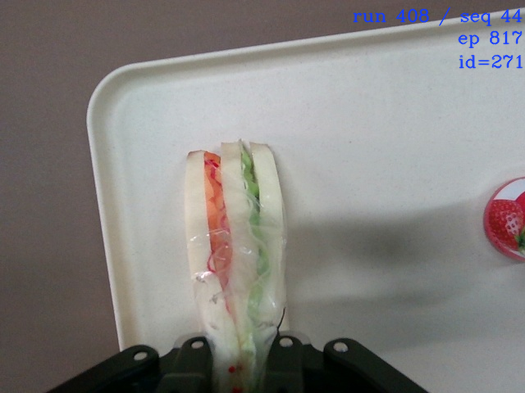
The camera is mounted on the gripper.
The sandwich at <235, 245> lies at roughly 13.8 cm from the camera.
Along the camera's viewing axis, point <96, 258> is 20.8 cm out.
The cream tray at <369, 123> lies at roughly 18.9 cm from the camera.
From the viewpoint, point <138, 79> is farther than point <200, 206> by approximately 3.9 cm.
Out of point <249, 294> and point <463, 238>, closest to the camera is point <249, 294>.
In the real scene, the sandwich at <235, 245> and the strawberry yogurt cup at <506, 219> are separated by 15.2 cm, point to point.
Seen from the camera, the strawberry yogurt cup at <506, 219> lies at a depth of 17.5 cm.
